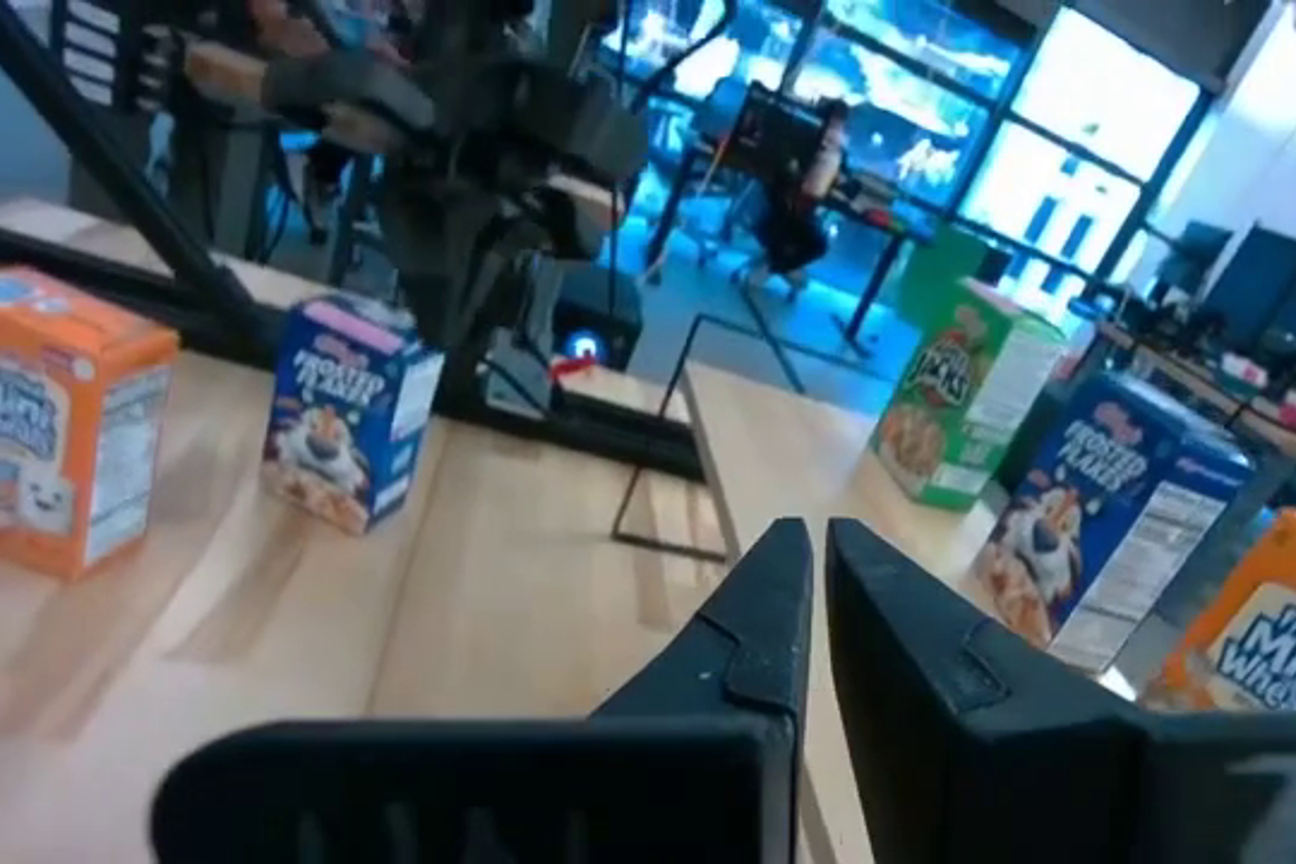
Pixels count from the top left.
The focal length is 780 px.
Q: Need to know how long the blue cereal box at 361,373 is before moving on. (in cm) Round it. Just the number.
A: 13
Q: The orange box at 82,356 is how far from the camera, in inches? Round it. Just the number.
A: 13
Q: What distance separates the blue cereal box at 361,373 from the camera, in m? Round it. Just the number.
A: 0.42
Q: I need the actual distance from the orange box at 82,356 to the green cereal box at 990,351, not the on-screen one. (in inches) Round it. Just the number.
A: 17
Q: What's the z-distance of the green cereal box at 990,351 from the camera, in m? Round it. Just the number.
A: 0.43
